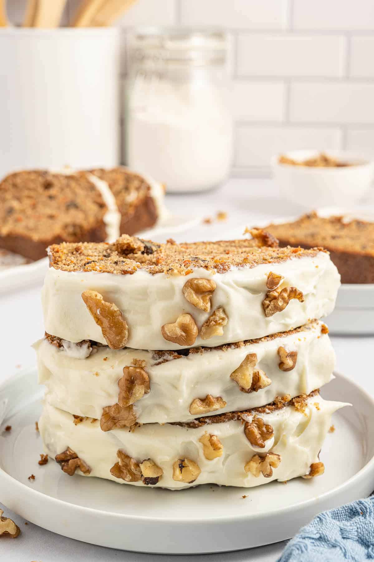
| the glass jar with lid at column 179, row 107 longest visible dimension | 0.15 metres |
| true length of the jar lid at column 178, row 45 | 0.09 metres |
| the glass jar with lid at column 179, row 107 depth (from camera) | 0.97 metres |
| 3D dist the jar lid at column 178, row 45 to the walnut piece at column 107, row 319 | 0.60 metres |
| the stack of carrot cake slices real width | 0.11 metres |
